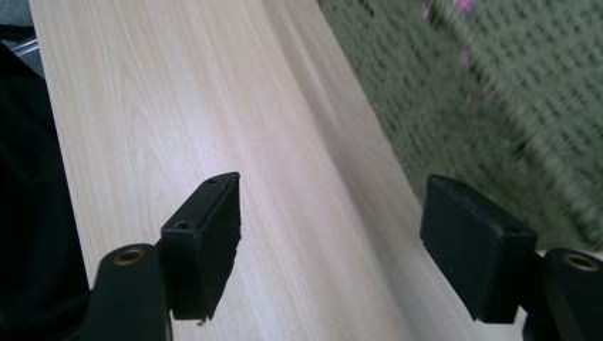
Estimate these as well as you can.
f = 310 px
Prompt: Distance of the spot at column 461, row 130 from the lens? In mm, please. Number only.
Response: 129

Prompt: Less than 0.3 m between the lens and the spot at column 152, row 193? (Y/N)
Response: Y.

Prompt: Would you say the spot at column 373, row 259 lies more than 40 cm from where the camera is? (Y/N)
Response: N.

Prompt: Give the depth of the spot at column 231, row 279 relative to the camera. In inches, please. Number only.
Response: 8.3

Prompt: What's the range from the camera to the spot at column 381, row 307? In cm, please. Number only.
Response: 19.5

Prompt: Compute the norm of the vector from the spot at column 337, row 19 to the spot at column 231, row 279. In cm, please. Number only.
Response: 20.0

